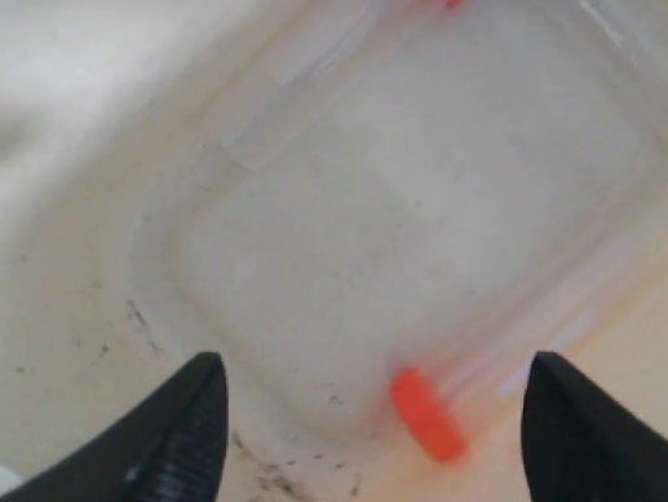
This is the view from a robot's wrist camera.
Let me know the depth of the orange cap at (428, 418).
About 9.8 inches.
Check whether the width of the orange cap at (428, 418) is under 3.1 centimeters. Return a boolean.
True
